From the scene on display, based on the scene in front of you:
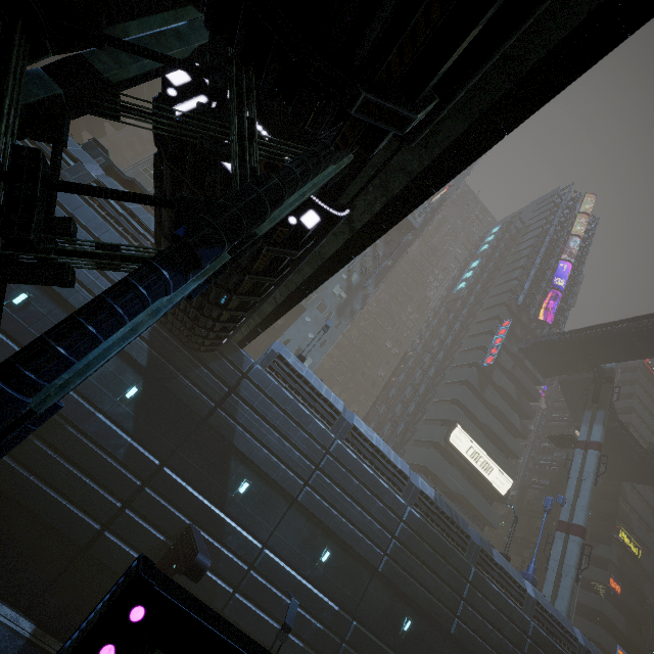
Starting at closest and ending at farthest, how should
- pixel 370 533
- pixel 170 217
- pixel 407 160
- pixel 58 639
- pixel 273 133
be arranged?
pixel 407 160
pixel 273 133
pixel 170 217
pixel 58 639
pixel 370 533

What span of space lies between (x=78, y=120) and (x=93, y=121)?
1975mm

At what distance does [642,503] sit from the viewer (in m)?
47.2

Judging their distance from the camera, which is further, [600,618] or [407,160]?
[600,618]

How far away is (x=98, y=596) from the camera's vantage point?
1223 cm

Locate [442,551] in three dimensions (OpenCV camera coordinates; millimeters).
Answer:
(6761, 13076, 19062)

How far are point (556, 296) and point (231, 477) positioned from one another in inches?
2116

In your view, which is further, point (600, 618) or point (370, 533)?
point (600, 618)

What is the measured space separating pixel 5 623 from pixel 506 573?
25.5 meters

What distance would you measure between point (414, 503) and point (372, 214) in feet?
61.7

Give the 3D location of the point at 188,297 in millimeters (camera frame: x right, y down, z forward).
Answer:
(-1771, -373, 4184)

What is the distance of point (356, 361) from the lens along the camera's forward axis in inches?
2569

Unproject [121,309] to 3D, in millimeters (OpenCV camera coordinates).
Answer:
(-1746, -152, 2773)

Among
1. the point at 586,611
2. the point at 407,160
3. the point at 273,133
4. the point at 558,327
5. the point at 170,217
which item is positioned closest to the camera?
the point at 407,160

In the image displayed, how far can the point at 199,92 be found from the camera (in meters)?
5.53

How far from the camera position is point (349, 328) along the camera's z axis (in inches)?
2635

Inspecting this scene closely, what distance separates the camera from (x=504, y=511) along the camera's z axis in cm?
4856

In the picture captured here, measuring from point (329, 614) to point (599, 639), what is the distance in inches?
1669

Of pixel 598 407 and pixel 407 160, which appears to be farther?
pixel 598 407

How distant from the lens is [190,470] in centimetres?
1453

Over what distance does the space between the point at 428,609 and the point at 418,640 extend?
58.3 inches

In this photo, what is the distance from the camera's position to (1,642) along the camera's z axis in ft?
32.2

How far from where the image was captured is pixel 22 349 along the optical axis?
7.98 feet
